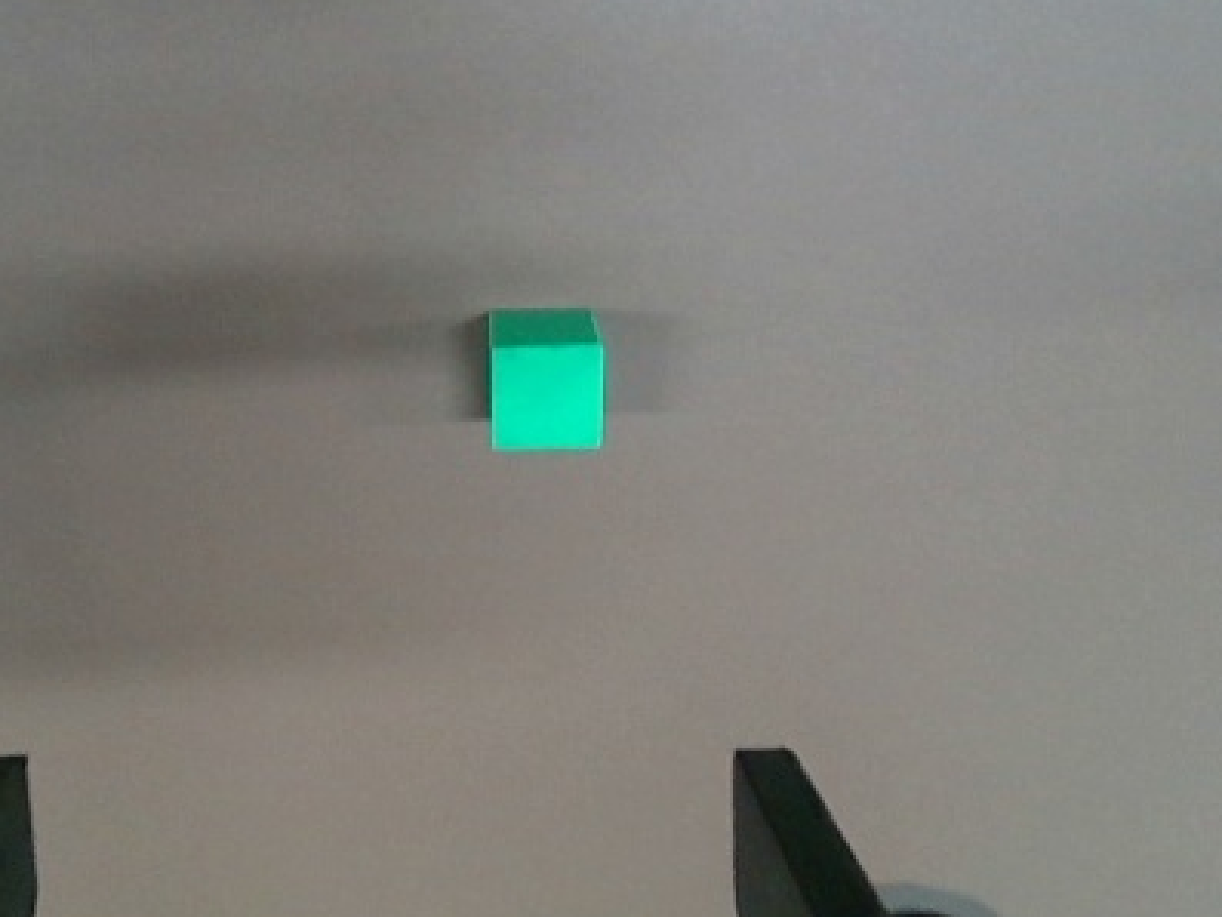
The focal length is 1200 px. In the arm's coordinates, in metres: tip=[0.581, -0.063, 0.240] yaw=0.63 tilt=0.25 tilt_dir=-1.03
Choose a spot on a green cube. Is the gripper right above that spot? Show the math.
Green cube: at (549, 352)
Spot straight below the gripper: (439, 253)
Error right in the picture: about 0.035 m
Error up in the picture: about -0.023 m
Picture right, in the arm's axes = (cos(yaw), sin(yaw)) = (cos(0.63), sin(0.63)) = (0.808, 0.589)
Picture up, in the arm's axes = (-sin(yaw), cos(yaw)) = (-0.589, 0.808)
Move = error right * picture right + error up * picture up = 0.035 * (0.808, 0.589) + (-0.023) * (-0.589, 0.808) = (0.042, 0.002) m
Goal = tip + move = (0.581, -0.063) + (0.042, 0.002) = (0.623, -0.061) m
Distance to move = sqrt(0.042^2 + 0.002^2) = 0.042 m
Lined up (within 0.02 m)? 0.042 >= 0.02, so no
